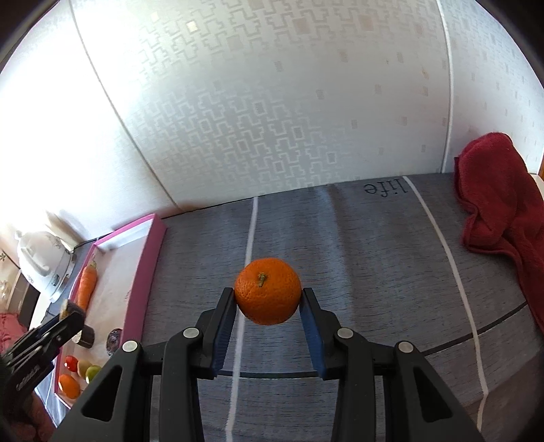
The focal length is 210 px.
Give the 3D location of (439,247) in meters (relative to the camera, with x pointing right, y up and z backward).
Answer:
(0.161, -0.009, -0.147)

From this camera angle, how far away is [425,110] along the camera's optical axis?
0.151m

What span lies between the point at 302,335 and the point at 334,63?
0.238 m

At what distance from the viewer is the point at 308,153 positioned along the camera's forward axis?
21.8 cm

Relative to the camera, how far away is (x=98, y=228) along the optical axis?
1.135ft

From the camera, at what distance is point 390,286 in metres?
0.145

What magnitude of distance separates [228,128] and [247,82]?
56 mm

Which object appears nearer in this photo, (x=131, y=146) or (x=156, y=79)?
(x=156, y=79)

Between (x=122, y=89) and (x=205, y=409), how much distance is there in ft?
1.086

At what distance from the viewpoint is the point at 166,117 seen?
0.186 meters

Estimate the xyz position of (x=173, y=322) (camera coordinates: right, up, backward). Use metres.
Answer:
(-0.094, -0.085, -0.183)

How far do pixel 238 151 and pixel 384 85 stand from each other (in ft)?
0.584

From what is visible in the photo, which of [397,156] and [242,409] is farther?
[397,156]

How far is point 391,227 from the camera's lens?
0.178m

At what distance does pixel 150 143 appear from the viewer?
212 millimetres

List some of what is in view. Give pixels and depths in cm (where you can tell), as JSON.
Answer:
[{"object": "box", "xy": [143, 272], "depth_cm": 21.3}, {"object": "grey striped cloth", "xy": [374, 255], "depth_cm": 16.7}, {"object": "red towel", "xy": [500, 204]}, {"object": "mandarin", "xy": [268, 291], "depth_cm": 10.3}]

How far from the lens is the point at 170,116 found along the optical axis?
186mm

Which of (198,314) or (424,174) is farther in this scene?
(424,174)
